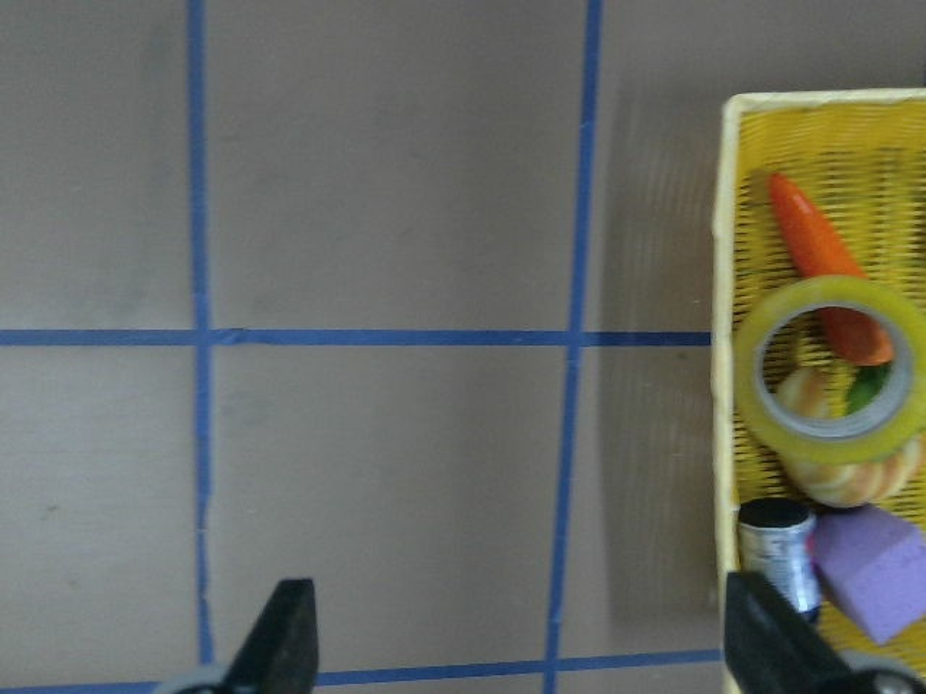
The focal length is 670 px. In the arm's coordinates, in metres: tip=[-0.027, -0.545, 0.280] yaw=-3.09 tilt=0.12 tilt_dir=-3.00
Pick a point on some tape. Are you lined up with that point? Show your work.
Tape: at (873, 433)
Spot straight below the gripper: (433, 393)
Error right in the picture ≈ 0.249 m
Error up in the picture ≈ -0.021 m
Picture right, in the arm's axes = (cos(yaw), sin(yaw)) = (cos(-3.09), sin(-3.09)) = (-0.999, -0.052)
Picture up, in the arm's axes = (-sin(yaw), cos(yaw)) = (0.052, -0.999)
Move = error right · picture right + error up · picture up = 0.249 · (-0.999, -0.052) + (-0.021) · (0.052, -0.999) = (-0.250, 0.008) m
Target = tip + move = (-0.027, -0.545) + (-0.250, 0.008) = (-0.277, -0.537) m
Distance to move = √((-0.250)² + 0.008²) = 0.250 m
Lined up (within 0.02 m)? 0.250 ≥ 0.02, so no
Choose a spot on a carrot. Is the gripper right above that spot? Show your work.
Carrot: at (857, 336)
Spot straight below the gripper: (433, 393)
Error right in the picture ≈ 0.268 m
Error up in the picture ≈ 0.032 m
Picture right, in the arm's axes = (cos(yaw), sin(yaw)) = (cos(-3.09), sin(-3.09)) = (-0.999, -0.052)
Picture up, in the arm's axes = (-sin(yaw), cos(yaw)) = (0.052, -0.999)
Move = error right · picture right + error up · picture up = 0.268 · (-0.999, -0.052) + 0.032 · (0.052, -0.999) = (-0.266, -0.046) m
Target = tip + move = (-0.027, -0.545) + (-0.266, -0.046) = (-0.293, -0.591) m
Distance to move = √((-0.266)² + (-0.046)²) = 0.270 m
Lined up (within 0.02 m)? 0.270 ≥ 0.02, so no
